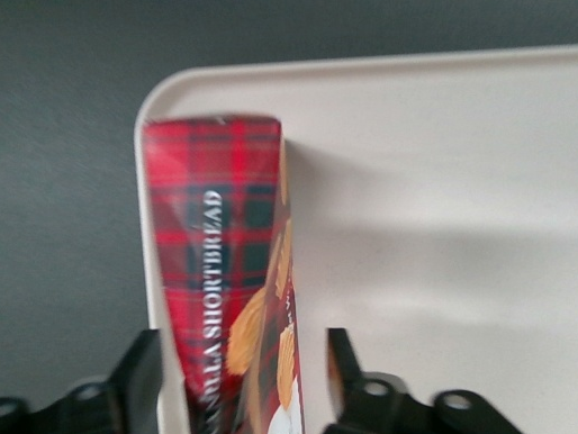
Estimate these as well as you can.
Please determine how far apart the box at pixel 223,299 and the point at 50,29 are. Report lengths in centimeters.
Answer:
18.8 cm
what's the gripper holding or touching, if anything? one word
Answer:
Nothing
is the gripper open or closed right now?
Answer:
Open, jaws spread apart
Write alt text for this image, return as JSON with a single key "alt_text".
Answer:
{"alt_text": "Wrist camera view of a red tartan shortbread package in the corner of a pale tray, with black gripper jaws at the bottom edge"}
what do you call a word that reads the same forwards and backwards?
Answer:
A palindrome
